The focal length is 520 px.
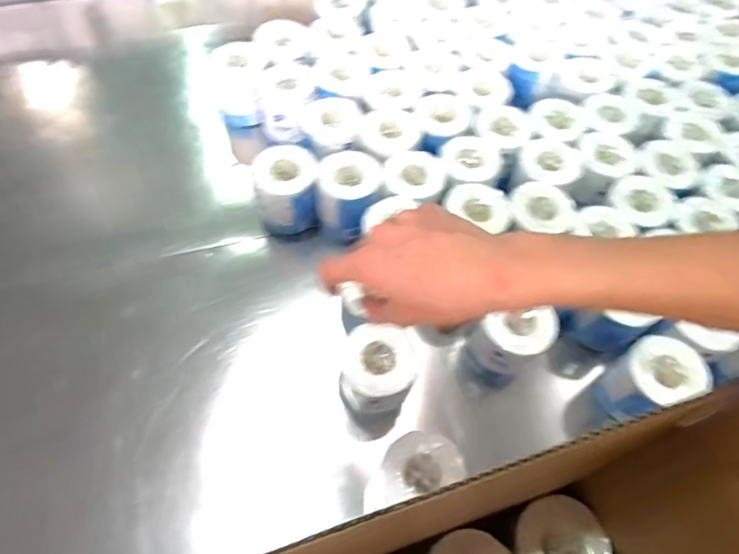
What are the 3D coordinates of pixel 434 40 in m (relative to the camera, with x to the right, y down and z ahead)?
(0.121, -0.437, 0.957)

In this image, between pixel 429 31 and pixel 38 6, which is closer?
pixel 429 31

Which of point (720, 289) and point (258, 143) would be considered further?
point (258, 143)

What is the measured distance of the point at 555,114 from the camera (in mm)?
857

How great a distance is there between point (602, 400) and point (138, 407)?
2.121ft

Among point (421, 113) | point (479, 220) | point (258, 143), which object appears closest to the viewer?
point (479, 220)

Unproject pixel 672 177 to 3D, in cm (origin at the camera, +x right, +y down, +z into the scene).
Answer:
(47.4, -15.6, 81.1)

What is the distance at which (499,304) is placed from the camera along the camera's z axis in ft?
1.01

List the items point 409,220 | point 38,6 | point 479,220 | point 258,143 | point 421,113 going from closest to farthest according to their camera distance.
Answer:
point 409,220
point 479,220
point 421,113
point 258,143
point 38,6

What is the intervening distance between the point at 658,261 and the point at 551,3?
0.92 meters

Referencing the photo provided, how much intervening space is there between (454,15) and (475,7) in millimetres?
47

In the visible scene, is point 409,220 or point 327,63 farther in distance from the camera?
point 327,63

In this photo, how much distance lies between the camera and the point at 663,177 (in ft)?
2.65

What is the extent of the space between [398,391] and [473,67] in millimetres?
608

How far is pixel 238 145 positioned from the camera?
0.95 m

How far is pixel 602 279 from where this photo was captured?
0.28m

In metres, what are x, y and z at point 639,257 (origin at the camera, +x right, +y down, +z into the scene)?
(0.145, -0.011, 0.278)

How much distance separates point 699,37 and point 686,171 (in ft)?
1.23

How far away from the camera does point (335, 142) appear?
0.84 m

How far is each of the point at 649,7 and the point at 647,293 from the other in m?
1.04

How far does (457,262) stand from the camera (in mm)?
320

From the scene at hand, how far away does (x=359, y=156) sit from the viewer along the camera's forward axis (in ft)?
2.60

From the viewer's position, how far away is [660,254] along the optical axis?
274 mm
